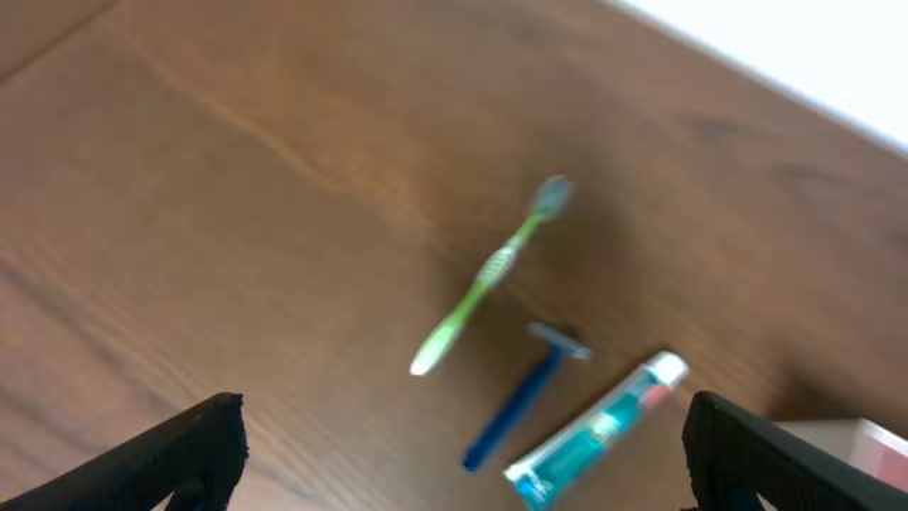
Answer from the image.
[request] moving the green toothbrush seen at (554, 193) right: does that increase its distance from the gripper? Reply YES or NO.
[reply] YES
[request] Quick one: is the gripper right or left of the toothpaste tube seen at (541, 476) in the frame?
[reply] left
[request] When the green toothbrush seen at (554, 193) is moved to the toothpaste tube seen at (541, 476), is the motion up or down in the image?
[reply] down
